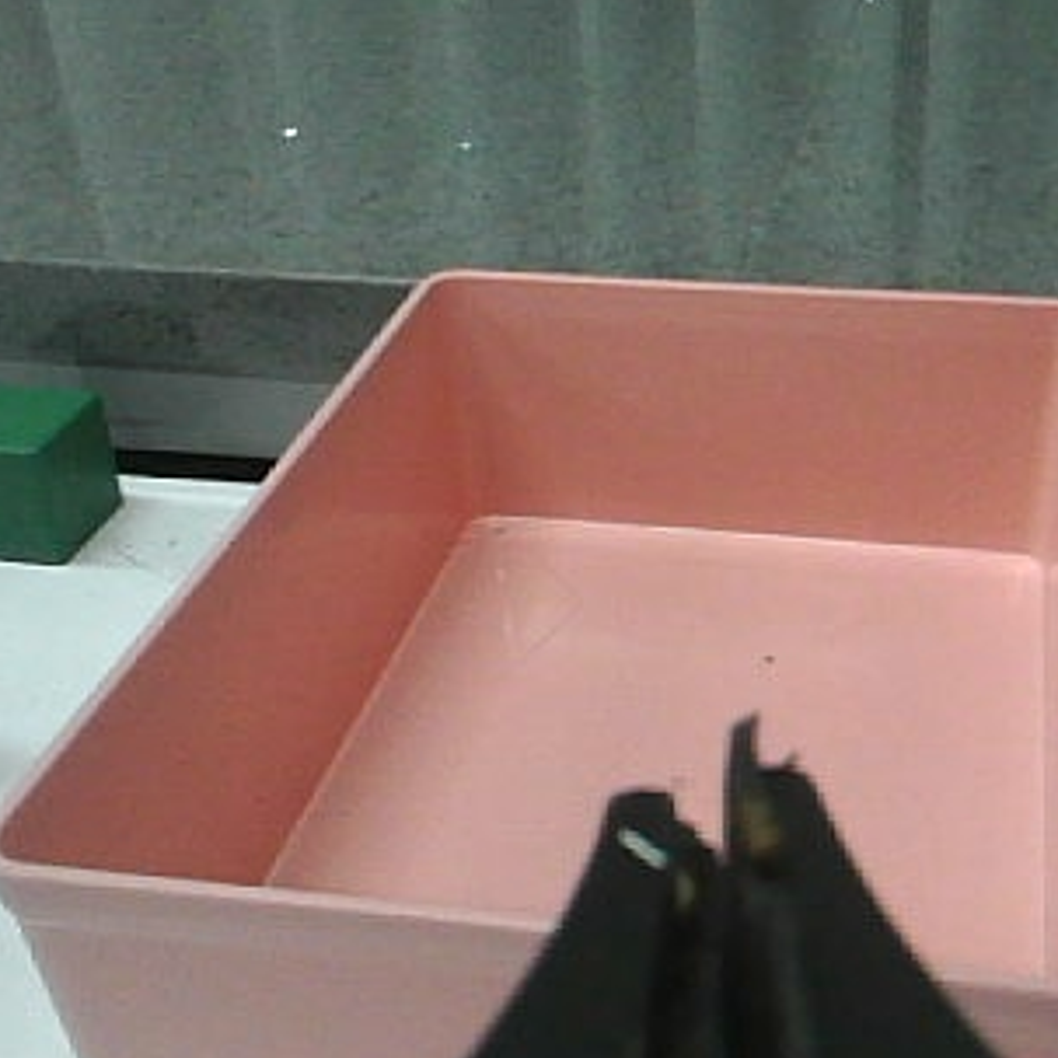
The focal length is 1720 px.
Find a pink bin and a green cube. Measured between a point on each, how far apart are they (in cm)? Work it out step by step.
Pink bin: pixel (591, 522), depth: about 65.2 cm
Green cube: pixel (22, 483), depth: about 63.0 cm
Offset in the image plane: about 20.7 cm
Depth offset = 65.2 - 63.0 = 2.2 cm
Total distance = sqrt(offset in the image plane^2 + depth offset^2) = sqrt(20.7^2 + 2.2^2) = 20.8 cm
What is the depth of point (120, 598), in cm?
62.4
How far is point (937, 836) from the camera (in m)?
0.501
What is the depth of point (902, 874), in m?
0.486
